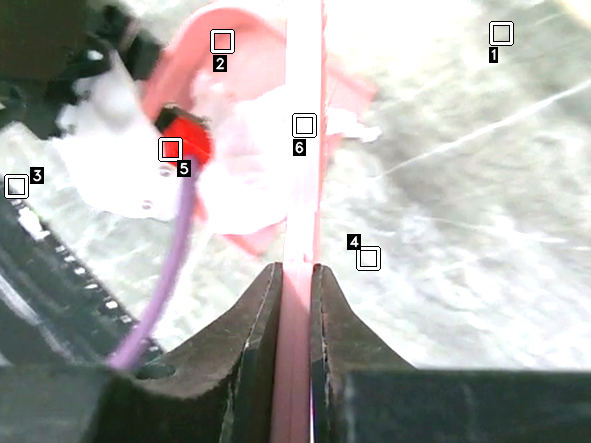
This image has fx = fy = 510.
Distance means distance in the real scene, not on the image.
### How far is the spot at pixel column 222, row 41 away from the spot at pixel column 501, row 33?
approx. 18.6 cm

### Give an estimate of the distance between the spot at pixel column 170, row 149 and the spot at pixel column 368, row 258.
approx. 17.1 cm

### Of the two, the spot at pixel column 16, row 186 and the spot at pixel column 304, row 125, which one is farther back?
the spot at pixel column 16, row 186

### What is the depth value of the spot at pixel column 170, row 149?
approx. 23.2 cm

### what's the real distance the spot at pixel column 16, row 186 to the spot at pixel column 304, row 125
approx. 37.1 cm

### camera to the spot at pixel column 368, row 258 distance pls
approx. 35.2 cm

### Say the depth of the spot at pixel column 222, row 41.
approx. 36.0 cm

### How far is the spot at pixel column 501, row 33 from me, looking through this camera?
approx. 30.9 cm

